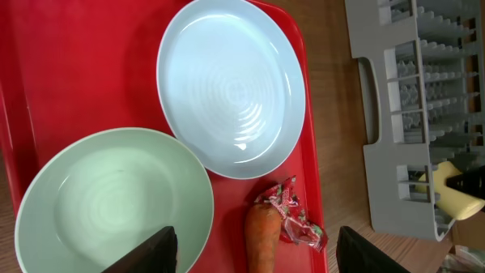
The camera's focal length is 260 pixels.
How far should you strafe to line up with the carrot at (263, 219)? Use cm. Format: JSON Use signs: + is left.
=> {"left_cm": -0.5}
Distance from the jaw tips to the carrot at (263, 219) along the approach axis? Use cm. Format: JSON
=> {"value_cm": 13.6}
